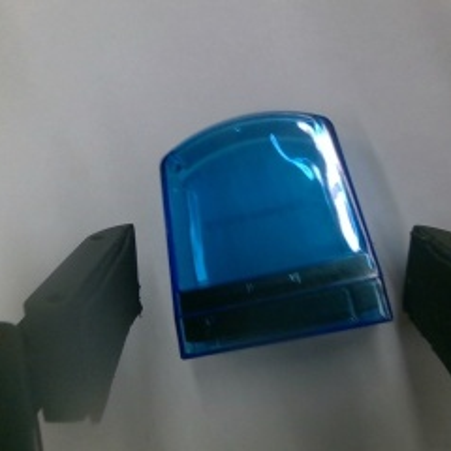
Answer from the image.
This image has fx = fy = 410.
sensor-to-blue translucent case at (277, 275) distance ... 0.09 meters
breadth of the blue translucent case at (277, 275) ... 0.05 meters
